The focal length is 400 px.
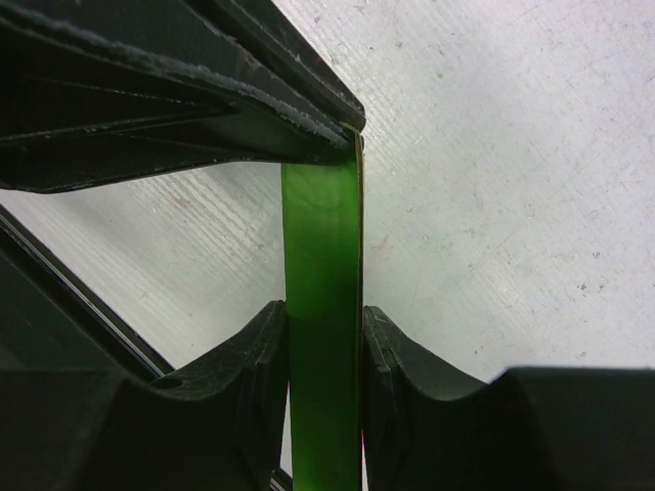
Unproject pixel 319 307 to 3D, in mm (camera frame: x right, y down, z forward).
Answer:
(-2, 20, 127)

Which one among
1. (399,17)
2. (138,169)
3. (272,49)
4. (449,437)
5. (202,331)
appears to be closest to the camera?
(449,437)

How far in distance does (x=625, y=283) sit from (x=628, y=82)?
10.1 cm

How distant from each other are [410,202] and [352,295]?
0.09 meters

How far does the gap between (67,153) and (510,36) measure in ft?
0.62

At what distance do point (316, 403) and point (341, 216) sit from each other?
64mm

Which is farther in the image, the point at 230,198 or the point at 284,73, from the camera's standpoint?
the point at 230,198

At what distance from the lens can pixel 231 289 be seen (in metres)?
0.21

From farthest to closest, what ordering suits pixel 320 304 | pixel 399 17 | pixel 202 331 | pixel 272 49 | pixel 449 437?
pixel 202 331 > pixel 399 17 > pixel 320 304 > pixel 272 49 > pixel 449 437

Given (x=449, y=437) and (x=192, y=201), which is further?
(x=192, y=201)

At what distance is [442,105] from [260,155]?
123mm

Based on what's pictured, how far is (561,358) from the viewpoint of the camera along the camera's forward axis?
217 millimetres

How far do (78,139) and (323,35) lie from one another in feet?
0.43

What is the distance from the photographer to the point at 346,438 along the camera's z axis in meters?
0.13

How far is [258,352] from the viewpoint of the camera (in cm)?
9.8

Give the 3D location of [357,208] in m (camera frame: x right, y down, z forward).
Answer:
(0.009, -0.011, 0.119)

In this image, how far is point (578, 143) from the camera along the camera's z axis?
0.644 ft

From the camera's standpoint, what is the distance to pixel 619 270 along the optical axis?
0.684ft

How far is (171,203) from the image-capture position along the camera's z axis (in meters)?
0.20

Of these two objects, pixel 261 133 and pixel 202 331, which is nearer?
pixel 261 133

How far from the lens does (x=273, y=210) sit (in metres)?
0.20

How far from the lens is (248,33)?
0.07m

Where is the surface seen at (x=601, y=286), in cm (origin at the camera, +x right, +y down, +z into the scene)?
(14.5, 2.3, 21.0)
